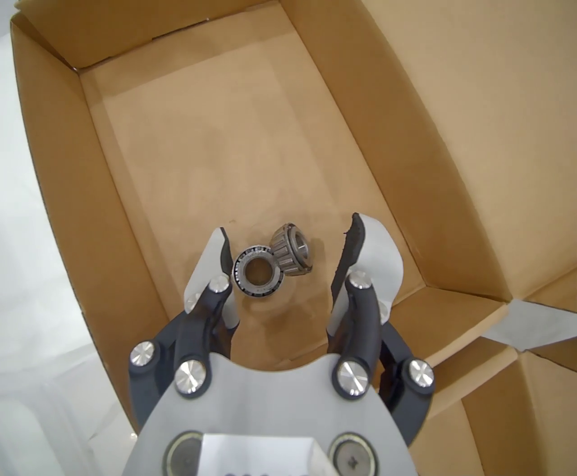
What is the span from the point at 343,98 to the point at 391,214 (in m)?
0.104

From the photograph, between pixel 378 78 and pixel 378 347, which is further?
pixel 378 78

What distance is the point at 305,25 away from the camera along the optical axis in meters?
0.179

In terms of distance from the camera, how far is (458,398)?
105 mm

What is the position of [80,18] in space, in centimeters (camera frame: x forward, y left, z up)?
(14.0, 15.2, 15.7)

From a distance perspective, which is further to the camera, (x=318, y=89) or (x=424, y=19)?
(x=318, y=89)

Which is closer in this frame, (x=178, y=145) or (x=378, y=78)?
(x=378, y=78)

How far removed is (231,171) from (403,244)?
0.503 ft

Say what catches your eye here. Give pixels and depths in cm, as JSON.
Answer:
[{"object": "brown cardboard box", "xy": [216, 148], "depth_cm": 17.6}, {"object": "grey metal tapered roller bearing", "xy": [258, 273], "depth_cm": 16.2}]

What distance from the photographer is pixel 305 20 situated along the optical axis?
0.177 meters

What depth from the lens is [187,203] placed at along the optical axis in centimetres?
17.0

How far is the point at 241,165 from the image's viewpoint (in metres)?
0.176

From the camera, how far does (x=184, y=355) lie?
6.2 centimetres

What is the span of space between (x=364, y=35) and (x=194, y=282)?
18.2cm

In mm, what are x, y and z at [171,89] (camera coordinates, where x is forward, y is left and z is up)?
(179, 96, 118)

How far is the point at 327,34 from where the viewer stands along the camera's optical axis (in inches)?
6.43

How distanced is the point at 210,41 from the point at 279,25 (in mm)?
66

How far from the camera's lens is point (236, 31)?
0.189 metres
